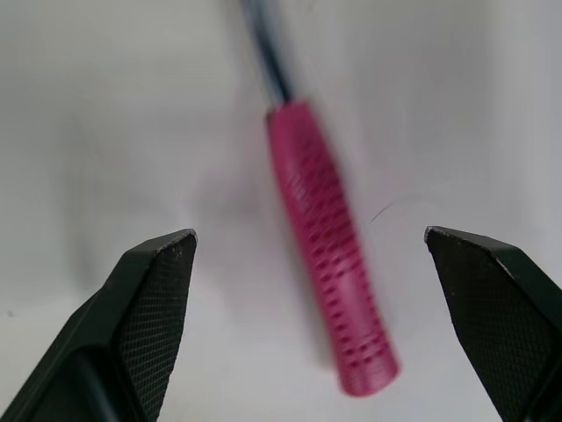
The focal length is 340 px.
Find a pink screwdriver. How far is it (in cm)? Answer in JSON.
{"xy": [311, 188], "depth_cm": 10.5}
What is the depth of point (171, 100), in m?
0.097
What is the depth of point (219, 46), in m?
0.097
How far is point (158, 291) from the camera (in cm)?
7.1
